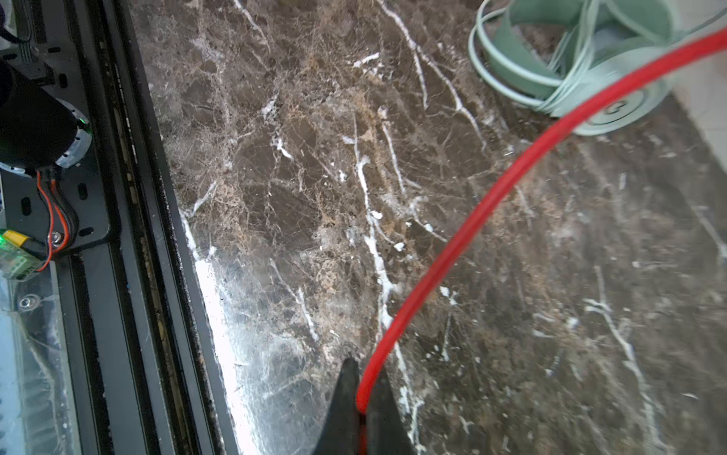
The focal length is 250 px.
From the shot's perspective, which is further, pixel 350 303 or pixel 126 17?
pixel 126 17

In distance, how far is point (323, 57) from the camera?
30.8cm

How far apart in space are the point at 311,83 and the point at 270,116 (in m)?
0.063

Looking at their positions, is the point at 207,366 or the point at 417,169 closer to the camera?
the point at 207,366

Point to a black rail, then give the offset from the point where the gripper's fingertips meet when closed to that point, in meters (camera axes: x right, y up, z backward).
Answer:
(129,236), offset (-0.208, 0.041, -0.133)

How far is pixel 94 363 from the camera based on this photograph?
0.664 ft

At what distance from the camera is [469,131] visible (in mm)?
317

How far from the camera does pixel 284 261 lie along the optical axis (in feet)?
0.803

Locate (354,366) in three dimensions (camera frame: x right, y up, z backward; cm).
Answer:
(-0.3, -4.6, -8.9)

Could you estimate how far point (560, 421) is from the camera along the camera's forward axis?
0.250 m

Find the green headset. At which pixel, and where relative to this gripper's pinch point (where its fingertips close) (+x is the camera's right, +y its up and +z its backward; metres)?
(590, 78), offset (0.245, 0.198, -0.179)

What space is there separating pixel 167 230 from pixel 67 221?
0.067 m

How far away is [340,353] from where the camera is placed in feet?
0.766

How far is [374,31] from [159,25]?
0.814 ft

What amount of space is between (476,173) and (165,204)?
33.1 cm

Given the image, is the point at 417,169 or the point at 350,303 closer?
the point at 350,303

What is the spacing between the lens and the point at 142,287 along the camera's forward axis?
0.718ft

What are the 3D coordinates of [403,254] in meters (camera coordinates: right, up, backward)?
(0.041, -0.029, -0.265)

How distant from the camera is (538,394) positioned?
253mm
